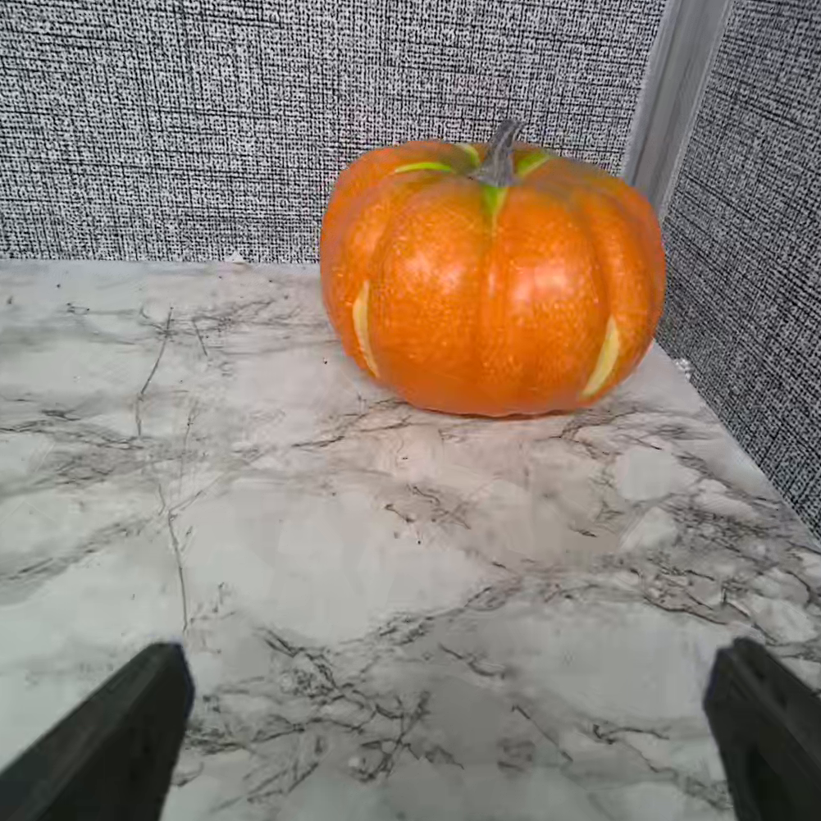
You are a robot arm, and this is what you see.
[request] how far the pumpkin from gripper fingers
[reply] approximately 207mm
